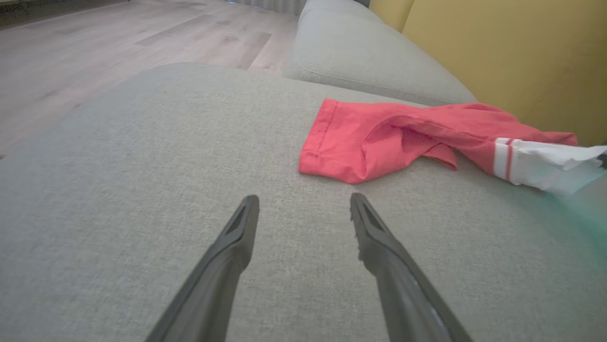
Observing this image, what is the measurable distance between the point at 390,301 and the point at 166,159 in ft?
0.685

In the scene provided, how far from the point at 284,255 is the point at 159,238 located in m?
0.086

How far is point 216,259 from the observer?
7.2 centimetres

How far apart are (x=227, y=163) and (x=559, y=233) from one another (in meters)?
0.330

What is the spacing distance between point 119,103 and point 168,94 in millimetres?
56

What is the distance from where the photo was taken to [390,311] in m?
0.070

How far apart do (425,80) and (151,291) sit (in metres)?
0.711

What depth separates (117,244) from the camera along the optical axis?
0.493ft

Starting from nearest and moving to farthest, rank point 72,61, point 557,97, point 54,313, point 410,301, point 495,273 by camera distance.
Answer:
point 410,301
point 54,313
point 495,273
point 557,97
point 72,61

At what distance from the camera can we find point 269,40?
1932 millimetres

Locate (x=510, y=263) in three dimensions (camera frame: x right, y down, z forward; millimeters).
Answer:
(172, 68, 184)

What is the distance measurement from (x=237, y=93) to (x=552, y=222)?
393mm

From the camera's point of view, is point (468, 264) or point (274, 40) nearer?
point (468, 264)

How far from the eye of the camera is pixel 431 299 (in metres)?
0.060

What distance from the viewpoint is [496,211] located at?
8.71 inches

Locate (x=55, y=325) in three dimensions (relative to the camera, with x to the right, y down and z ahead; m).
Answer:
(-0.137, 0.080, 0.118)

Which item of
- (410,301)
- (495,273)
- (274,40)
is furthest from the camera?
(274,40)

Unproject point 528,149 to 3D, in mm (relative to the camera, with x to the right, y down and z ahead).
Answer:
(219, -31, 216)

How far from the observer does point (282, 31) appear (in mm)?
2276

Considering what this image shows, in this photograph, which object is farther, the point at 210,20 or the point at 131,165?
the point at 210,20

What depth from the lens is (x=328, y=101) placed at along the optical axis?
279 mm

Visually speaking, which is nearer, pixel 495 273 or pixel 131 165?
pixel 495 273

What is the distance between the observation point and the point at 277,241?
0.169 metres
